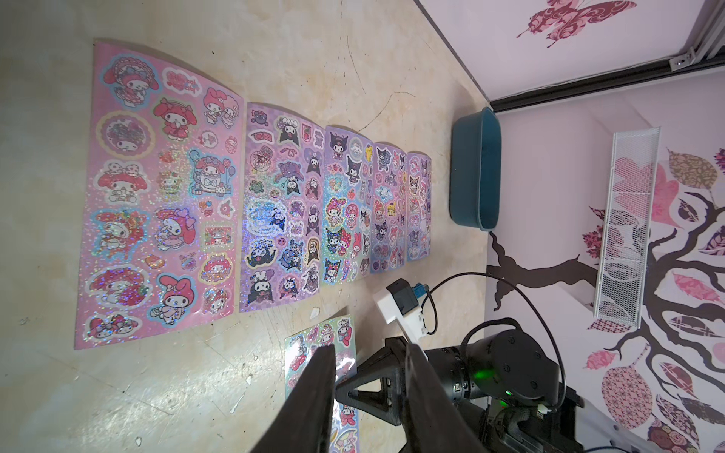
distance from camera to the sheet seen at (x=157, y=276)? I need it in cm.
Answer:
16.8 cm
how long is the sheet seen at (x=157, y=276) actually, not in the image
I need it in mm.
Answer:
168 mm
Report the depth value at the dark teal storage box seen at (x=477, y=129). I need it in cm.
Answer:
49.6 cm
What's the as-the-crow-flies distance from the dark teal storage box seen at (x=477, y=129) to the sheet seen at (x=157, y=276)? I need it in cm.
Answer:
52.4 cm
